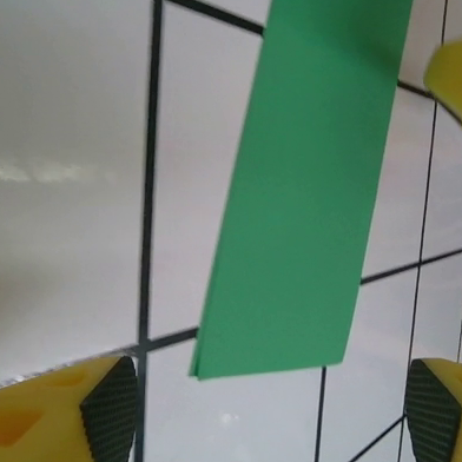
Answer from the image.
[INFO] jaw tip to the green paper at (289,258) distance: 9.2cm
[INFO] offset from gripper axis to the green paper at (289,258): right by 0.8cm, down by 2.7cm
